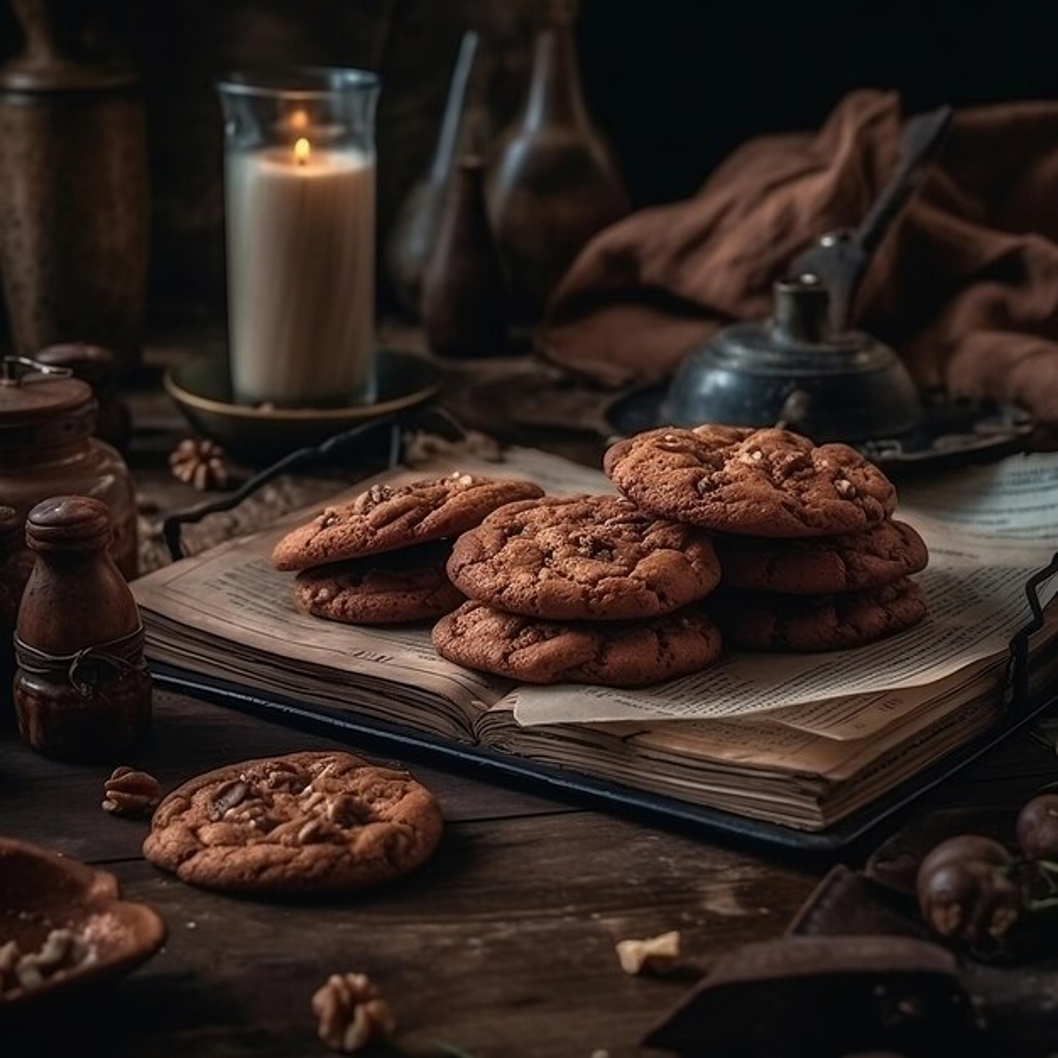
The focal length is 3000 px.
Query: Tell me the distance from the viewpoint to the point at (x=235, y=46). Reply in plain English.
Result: The point at (x=235, y=46) sits about 63.8 inches away.
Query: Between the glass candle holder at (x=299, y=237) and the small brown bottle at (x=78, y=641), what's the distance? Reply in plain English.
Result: Around 15.3 inches, point to point.
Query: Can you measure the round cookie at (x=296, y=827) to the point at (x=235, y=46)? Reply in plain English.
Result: Just about 31.5 inches.
